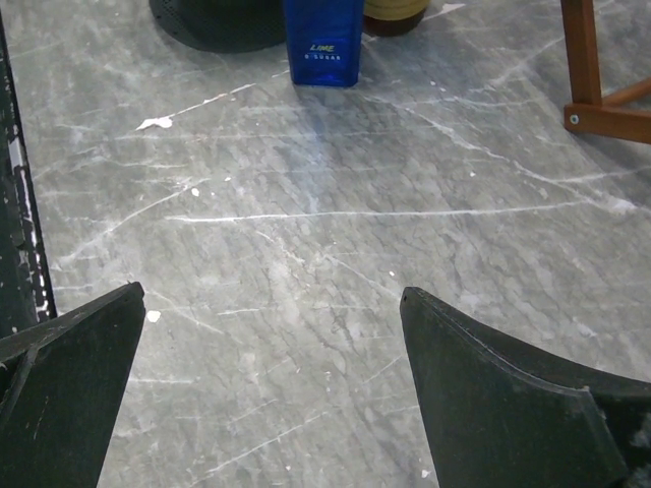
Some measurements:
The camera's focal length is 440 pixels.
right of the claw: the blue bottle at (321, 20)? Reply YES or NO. YES
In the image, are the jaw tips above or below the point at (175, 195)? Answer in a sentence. In the image, the jaw tips are below the point at (175, 195).
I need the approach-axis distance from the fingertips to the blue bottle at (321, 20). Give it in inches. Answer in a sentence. The gripper's remaining advance to be level with the blue bottle at (321, 20) is 10.2 inches.
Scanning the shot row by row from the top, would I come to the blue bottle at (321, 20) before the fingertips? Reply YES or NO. YES.
